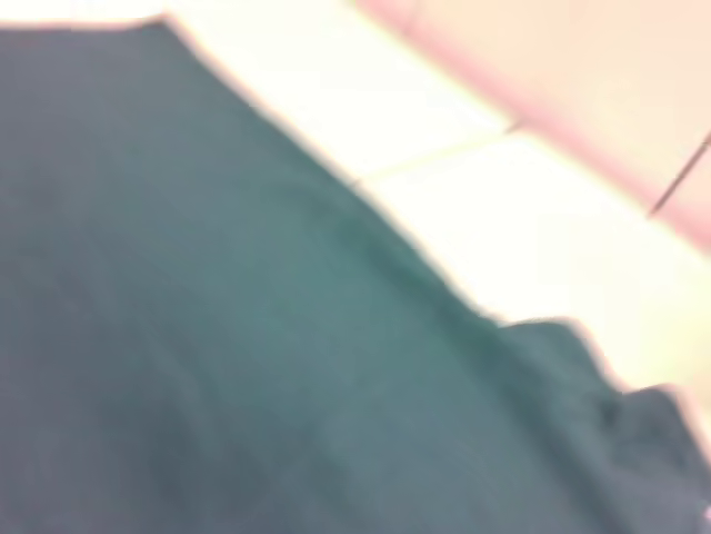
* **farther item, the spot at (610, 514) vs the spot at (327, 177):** the spot at (327, 177)
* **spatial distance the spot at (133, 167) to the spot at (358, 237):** 17.7 centimeters
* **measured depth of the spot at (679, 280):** 71.6 centimeters
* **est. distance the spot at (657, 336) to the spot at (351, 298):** 30.2 centimeters
